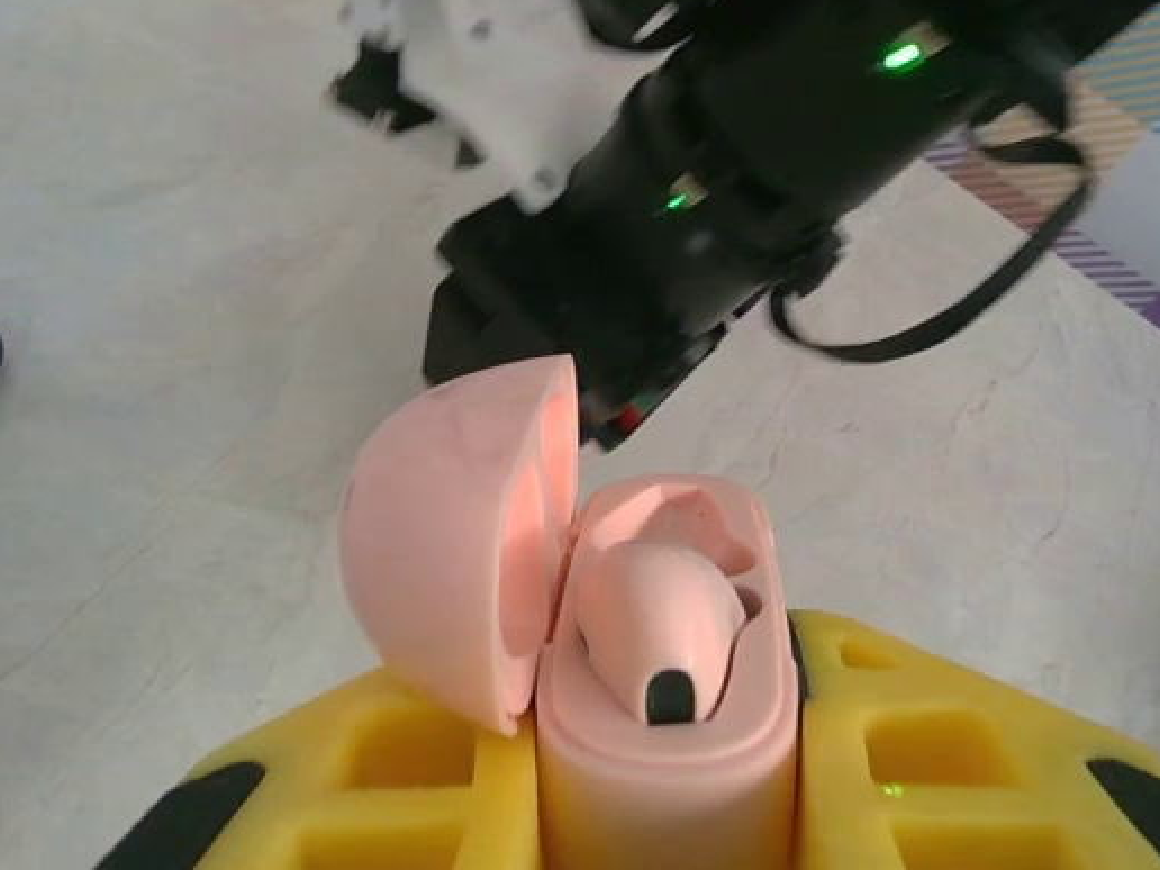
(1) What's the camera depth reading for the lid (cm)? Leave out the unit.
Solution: 6.4
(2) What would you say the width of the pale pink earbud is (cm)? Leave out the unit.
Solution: 1.2
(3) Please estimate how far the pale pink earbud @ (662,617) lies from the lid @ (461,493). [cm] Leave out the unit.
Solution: 1.7
